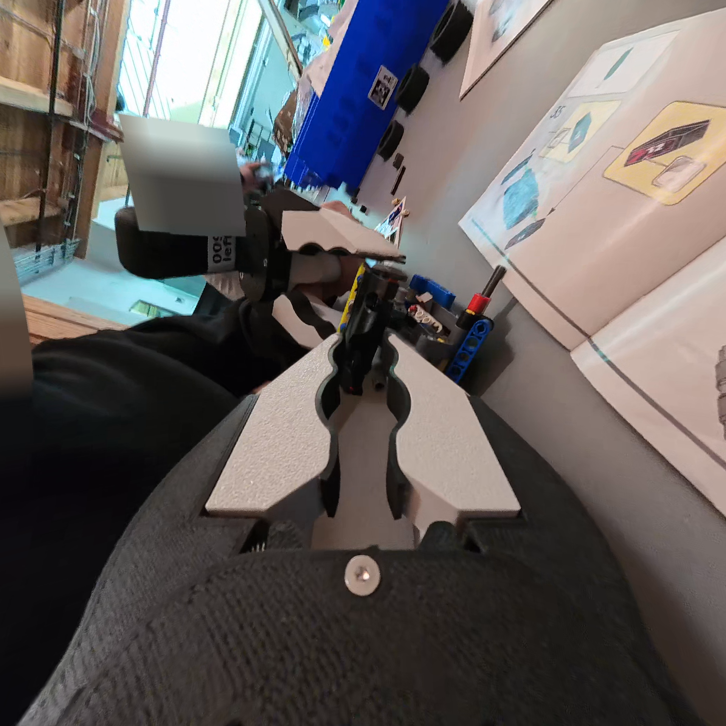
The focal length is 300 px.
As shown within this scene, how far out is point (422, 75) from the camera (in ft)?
1.197

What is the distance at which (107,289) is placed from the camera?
4201 mm

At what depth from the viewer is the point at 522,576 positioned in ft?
0.163

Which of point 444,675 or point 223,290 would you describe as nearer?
point 444,675

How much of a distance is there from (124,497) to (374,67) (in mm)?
587

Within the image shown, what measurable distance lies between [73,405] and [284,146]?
162.3cm

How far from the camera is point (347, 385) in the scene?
0.500ft

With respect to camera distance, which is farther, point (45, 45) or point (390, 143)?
point (45, 45)

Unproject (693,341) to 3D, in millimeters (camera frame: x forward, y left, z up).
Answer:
(80, -87, 6)

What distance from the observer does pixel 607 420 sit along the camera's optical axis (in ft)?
0.343

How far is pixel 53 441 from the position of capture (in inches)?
10.29

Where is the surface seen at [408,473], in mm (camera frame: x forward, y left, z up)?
(70, -11, -26)

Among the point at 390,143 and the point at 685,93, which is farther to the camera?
the point at 390,143

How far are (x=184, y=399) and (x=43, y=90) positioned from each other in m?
5.620

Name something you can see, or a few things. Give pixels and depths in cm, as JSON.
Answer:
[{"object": "chassis", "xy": [444, 326], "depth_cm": 16.2}, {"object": "blue bin", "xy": [353, 98], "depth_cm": 43.1}, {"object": "booklet", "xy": [608, 196], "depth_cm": 11.4}, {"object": "blue beam", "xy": [469, 348], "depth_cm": 14.8}]

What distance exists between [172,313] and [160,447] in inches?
200.52

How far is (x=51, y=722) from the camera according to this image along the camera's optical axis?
39 millimetres

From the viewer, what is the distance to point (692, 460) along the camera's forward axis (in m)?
0.076
